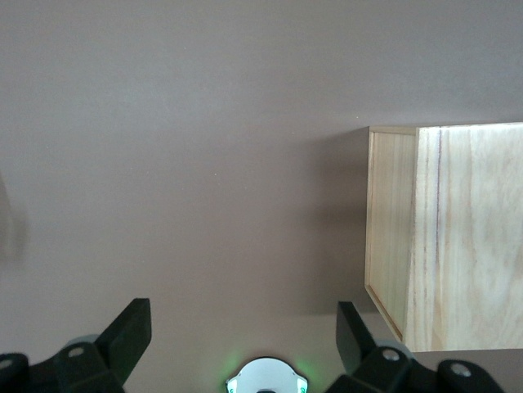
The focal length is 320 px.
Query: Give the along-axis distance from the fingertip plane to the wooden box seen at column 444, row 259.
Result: Around 11.3 in to go.
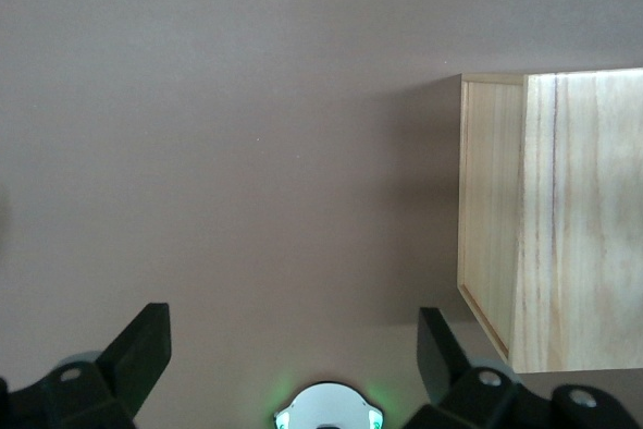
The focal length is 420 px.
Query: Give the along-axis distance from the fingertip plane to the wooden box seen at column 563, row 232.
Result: Around 11.2 in to go.
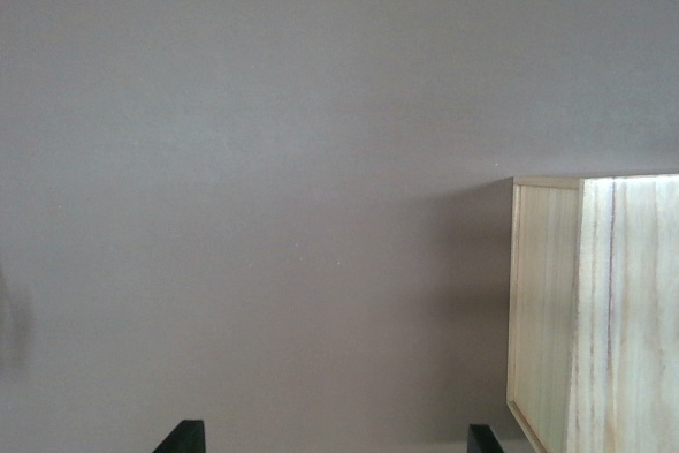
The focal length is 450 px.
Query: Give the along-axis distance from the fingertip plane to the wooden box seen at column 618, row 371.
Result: Around 11.3 in to go.
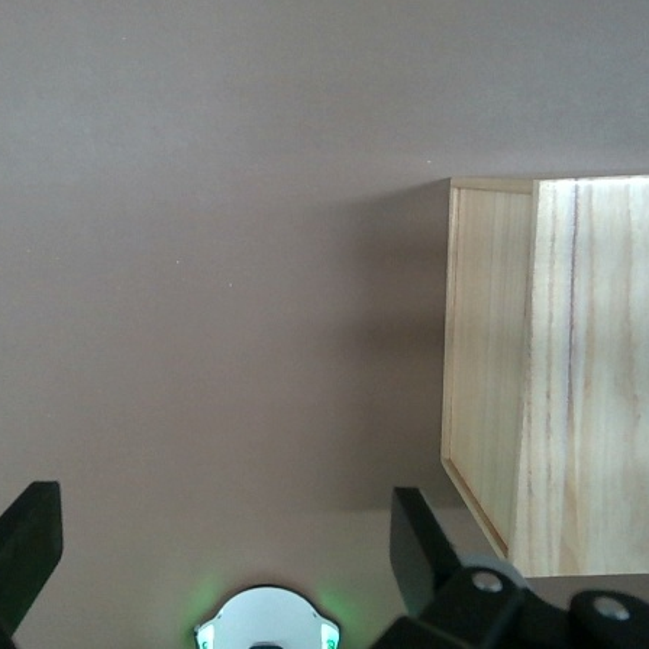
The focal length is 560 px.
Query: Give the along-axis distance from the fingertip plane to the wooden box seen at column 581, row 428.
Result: Around 11.3 in to go.
